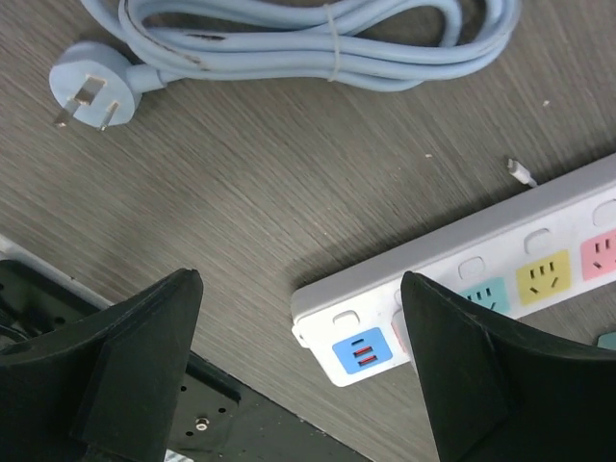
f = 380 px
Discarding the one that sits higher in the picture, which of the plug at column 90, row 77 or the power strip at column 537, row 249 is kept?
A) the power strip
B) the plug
A
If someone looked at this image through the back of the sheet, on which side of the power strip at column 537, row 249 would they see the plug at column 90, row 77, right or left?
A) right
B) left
A
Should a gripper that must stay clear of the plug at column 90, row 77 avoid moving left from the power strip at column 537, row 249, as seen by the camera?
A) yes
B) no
A
